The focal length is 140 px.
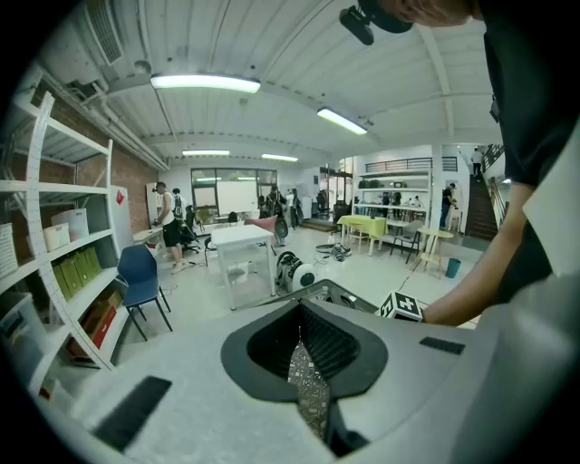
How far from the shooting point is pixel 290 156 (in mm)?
4098

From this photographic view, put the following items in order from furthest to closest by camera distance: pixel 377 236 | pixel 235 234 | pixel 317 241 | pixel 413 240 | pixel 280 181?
pixel 280 181 → pixel 317 241 → pixel 377 236 → pixel 413 240 → pixel 235 234

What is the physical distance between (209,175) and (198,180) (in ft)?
1.514

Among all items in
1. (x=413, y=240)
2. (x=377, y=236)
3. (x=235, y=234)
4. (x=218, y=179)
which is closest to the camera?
(x=235, y=234)

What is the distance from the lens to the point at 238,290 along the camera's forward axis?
1690 millimetres

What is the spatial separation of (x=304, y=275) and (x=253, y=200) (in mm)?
4366

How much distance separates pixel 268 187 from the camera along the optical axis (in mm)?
5175

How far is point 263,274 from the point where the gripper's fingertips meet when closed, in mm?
2176

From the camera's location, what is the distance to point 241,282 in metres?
1.881

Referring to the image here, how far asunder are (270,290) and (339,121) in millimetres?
2841

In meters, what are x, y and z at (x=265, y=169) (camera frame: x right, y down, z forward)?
(-1.137, -2.432, 4.930)

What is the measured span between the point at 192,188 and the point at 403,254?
21.224 ft

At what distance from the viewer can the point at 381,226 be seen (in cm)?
251.3

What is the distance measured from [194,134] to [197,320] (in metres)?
3.693

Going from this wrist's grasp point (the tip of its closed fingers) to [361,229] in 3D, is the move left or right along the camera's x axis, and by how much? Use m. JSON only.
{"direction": "right", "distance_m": 1.350}

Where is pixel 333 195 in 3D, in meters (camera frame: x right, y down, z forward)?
(1.606, -1.513, 5.395)

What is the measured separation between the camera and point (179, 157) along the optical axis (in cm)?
339.9

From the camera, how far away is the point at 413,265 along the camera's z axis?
1959mm

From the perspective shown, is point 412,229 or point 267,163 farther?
point 267,163

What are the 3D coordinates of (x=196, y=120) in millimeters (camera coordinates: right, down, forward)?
(-1934, -2208, 1890)

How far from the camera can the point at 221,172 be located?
170.84 inches

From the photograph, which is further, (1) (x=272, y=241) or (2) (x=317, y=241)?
(2) (x=317, y=241)

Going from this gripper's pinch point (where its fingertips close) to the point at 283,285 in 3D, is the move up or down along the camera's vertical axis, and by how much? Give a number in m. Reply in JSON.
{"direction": "down", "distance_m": 0.635}

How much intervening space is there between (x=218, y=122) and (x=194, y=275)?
3025 mm

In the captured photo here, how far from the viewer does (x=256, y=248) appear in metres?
1.580

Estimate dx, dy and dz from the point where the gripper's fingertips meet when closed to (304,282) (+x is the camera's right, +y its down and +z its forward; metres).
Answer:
(0.106, 0.503, 1.354)

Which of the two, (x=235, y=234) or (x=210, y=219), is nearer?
(x=235, y=234)
